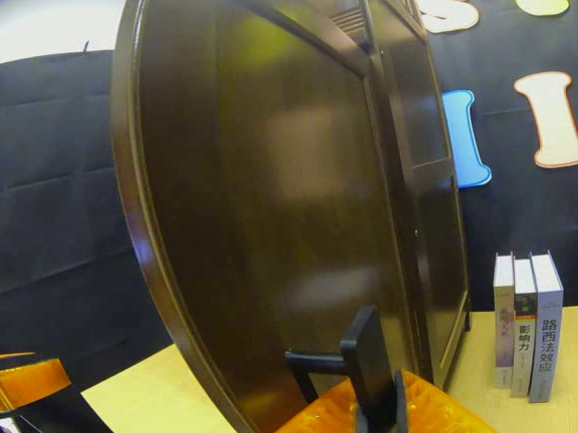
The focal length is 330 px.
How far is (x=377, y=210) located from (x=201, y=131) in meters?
0.212

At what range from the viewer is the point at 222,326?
11.4 cm

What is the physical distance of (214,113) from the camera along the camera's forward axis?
0.129 metres

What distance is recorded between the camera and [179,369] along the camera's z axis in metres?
0.802

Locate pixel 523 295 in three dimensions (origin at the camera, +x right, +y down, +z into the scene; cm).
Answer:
(30.5, 12.1, 33.1)

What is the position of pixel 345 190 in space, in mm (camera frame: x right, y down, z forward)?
(41, -22, 234)

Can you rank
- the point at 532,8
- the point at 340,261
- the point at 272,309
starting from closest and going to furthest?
the point at 272,309, the point at 340,261, the point at 532,8

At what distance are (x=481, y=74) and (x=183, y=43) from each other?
0.912 m

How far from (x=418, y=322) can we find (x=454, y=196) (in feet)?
1.116

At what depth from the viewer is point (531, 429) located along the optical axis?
278 mm

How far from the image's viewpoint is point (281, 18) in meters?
0.163

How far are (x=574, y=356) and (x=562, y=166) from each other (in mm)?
573

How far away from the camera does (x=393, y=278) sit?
0.309 m

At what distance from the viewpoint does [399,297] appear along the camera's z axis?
0.321m

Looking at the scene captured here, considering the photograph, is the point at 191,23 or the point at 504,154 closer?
the point at 191,23

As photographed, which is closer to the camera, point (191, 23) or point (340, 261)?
point (191, 23)

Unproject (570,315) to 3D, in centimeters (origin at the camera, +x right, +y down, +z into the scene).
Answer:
(65.2, 27.3, 51.0)

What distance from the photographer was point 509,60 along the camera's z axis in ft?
2.131

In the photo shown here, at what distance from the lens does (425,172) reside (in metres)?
0.397

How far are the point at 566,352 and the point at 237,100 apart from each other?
722mm

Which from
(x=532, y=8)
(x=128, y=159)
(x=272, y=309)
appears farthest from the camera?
(x=532, y=8)

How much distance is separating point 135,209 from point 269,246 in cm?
7.1

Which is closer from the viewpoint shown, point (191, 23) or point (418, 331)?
point (191, 23)
